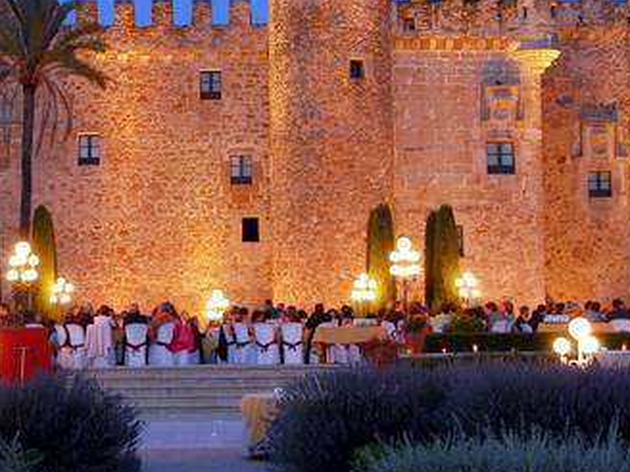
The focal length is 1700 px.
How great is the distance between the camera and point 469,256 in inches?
1345

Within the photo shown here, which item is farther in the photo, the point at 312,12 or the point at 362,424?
the point at 312,12

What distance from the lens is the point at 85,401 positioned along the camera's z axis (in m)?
13.1

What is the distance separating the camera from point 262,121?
113 ft

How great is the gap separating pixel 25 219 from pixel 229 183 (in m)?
4.37

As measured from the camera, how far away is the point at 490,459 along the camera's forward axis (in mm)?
9490

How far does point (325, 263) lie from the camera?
3211cm

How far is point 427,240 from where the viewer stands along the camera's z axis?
106 feet

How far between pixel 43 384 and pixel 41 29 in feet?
66.0

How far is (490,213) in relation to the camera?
113 feet

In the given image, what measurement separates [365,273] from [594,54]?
7631 mm

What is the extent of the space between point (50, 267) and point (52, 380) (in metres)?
19.1

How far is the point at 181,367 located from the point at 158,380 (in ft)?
2.71

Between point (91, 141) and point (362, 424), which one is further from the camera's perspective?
point (91, 141)

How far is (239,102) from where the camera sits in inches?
1361

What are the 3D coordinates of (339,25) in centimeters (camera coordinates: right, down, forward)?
(46, -399, 3239)

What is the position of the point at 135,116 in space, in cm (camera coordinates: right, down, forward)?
(-366, -245, 3463)

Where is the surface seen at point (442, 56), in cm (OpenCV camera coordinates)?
(258, -363, 3459)

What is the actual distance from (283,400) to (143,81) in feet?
71.1

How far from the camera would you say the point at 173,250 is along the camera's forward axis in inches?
1349
